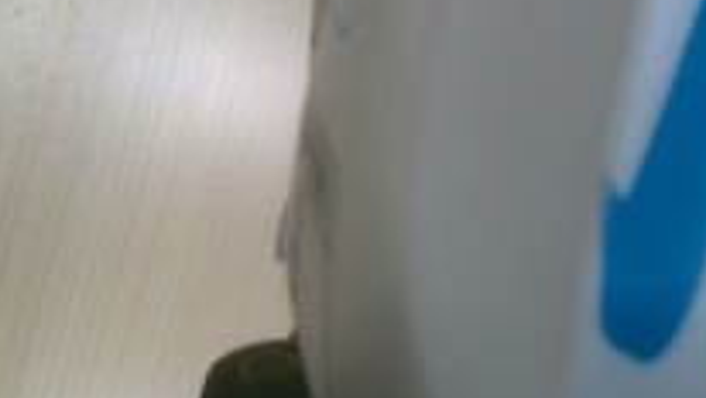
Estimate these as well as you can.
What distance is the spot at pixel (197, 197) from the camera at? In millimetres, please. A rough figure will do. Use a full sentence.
The depth of the spot at pixel (197, 197) is 310 millimeters.
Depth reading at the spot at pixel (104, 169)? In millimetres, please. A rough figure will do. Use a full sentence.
The depth at the spot at pixel (104, 169) is 241 millimeters.
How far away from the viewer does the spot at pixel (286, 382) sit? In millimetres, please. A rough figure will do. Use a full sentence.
From the lens, the spot at pixel (286, 382) is about 77 millimeters away.
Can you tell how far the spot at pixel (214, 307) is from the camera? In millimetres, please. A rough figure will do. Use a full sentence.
Measured from the camera, the spot at pixel (214, 307) is 362 millimeters away.
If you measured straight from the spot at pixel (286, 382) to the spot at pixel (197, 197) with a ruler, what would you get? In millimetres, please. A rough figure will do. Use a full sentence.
The distance of the spot at pixel (286, 382) from the spot at pixel (197, 197) is about 240 millimeters.
